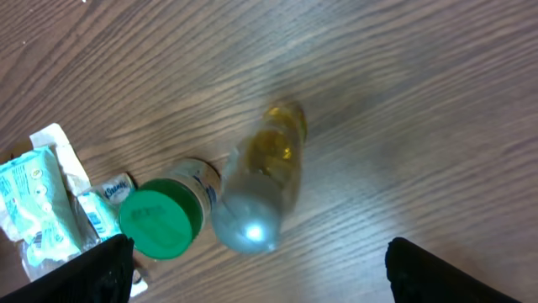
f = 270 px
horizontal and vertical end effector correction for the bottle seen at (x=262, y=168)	0.002 m left and 0.007 m up.
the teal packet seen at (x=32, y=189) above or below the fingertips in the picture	Above.
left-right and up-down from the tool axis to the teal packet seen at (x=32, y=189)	0.253 m left and 0.088 m down.
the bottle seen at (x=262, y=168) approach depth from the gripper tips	0.046 m.
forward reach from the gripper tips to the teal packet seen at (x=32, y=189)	0.172 m.
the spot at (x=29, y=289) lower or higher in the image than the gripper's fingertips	Lower.
